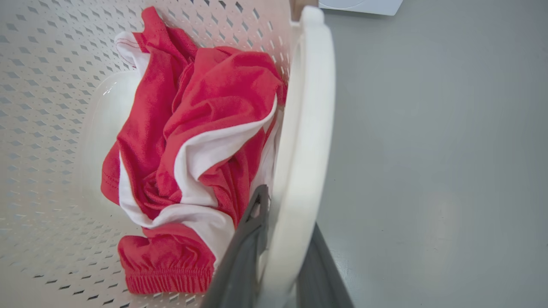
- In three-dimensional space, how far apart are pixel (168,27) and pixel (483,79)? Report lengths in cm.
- Taking depth into account, pixel (168,27) and pixel (483,79) are 28cm apart.
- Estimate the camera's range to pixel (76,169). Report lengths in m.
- Measured from the camera, pixel (76,169) is 0.23m away.
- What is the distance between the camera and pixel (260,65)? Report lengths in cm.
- Pixel (260,65) sits 12cm from the camera.
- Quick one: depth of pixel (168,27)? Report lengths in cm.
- Along the camera's viewing axis, pixel (168,27) is 16cm out.
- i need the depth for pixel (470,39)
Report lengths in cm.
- The range from the camera to pixel (470,39) is 19cm.
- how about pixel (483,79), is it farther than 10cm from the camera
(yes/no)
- Yes.
